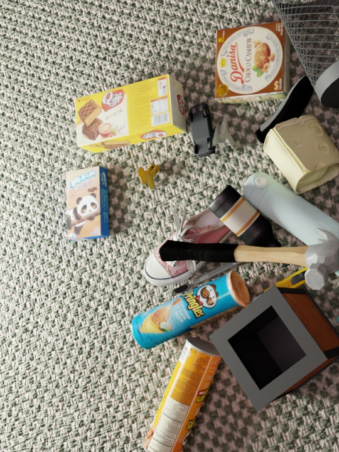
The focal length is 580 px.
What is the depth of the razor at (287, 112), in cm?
108.3
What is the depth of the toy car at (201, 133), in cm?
115.1
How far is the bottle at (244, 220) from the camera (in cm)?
105.3
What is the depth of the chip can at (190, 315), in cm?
109.1
